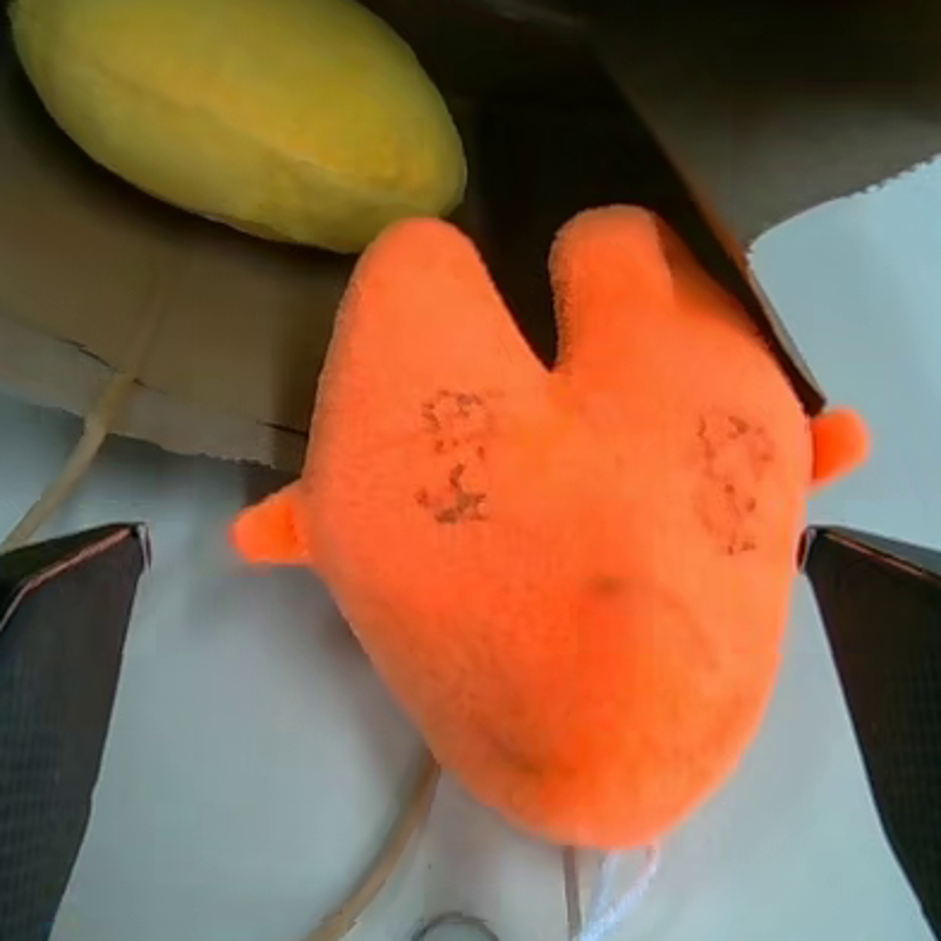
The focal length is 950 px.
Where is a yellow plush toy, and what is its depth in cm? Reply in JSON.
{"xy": [235, 82], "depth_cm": 18.0}
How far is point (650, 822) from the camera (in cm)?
12.6
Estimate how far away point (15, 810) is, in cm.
6.8
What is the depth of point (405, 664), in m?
0.138
